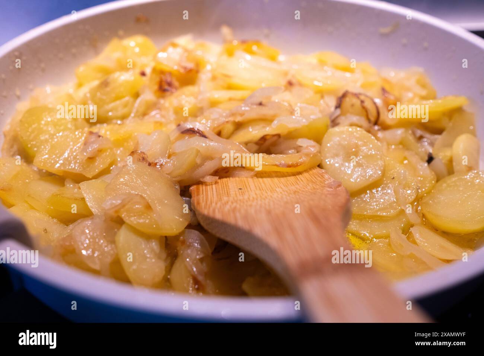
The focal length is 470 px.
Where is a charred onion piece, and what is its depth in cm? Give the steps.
Position in the image: (358, 106)
Edge pixels: (338, 98), (379, 114)
Span in the image = sqrt((379 - 338)^2 + (114 - 98)^2) = 44 px
Actual span: about 3.1 cm
Distance from the camera = focal length * actual span / span in the image = 470 * 3.1 / 44 = 33.1 cm
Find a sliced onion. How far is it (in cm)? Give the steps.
Position in the image: (413, 249)
Edge pixels: (390, 236), (441, 266)
Span in the image = sqrt((441 - 390)^2 + (266 - 236)^2) = 59 px
Actual span: about 3.1 cm
Distance from the camera = focal length * actual span / span in the image = 470 * 3.1 / 59 = 24.7 cm
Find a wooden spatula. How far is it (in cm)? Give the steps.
Position in the image: (300, 241)
Edge pixels: (219, 180), (420, 321)
Span in the image = sqrt((420 - 219)^2 + (321 - 180)^2) = 246 px
Actual span: about 10.7 cm
Distance from the camera = focal length * actual span / span in the image = 470 * 10.7 / 246 = 20.4 cm
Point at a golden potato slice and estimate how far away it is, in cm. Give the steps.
Position in the image: (153, 196)
Edge pixels: (121, 169), (184, 226)
Span in the image = sqrt((184 - 121)^2 + (226 - 169)^2) = 85 px
Actual span: about 4.4 cm
Distance from the camera = focal length * actual span / span in the image = 470 * 4.4 / 85 = 24.3 cm
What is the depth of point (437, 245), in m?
0.252
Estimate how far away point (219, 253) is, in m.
0.242
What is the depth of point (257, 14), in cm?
43.6
